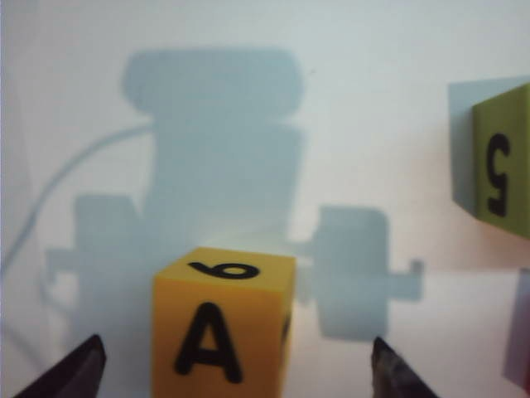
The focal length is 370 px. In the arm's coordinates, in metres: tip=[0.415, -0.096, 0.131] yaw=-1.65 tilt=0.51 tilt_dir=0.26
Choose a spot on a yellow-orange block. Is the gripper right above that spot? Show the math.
Yellow-orange block: pixel (221, 302)
Spot straight below the gripper: (267, 301)
Offset right in the picture ≈ -0.017 m
Offset up in the picture ≈ -0.001 m
Picture right, in the arm's axes = (cos(yaw), sin(yaw)) = (cos(-1.65), sin(-1.65)) = (-0.079, -0.997)
Picture up, in the arm's axes = (-sin(yaw), cos(yaw)) = (0.997, -0.079)
Move = offset right × picture right + offset up × picture up = -0.017 × (-0.079, -0.997) + (-0.001) × (0.997, -0.079) = (0.000, 0.017) m
Target = tip + move = (0.415, -0.096) + (0.000, 0.017) = (0.415, -0.079) m
Distance to move = √(0.000² + 0.017²) = 0.017 m
Lined up (within 0.02 m)? 0.017 < 0.02, so yes
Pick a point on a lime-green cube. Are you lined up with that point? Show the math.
Lime-green cube: pixel (501, 118)
Spot straight below the gripper: (267, 301)
Offset right in the picture ≈ 0.084 m
Offset up in the picture ≈ 0.070 m
Picture right, in the arm's axes = (cos(yaw), sin(yaw)) = (cos(-1.65), sin(-1.65)) = (-0.079, -0.997)
Picture up, in the arm's axes = (-sin(yaw), cos(yaw)) = (0.997, -0.079)
Move = offset right × picture right + offset up × picture up = 0.084 × (-0.079, -0.997) + 0.070 × (0.997, -0.079) = (0.063, -0.089) m
Target = tip + move = (0.415, -0.096) + (0.063, -0.089) = (0.478, -0.185) m
Distance to move = √(0.063² + (-0.089)²) = 0.109 m
Lined up (within 0.02 m)? 0.109 ≥ 0.02, so no
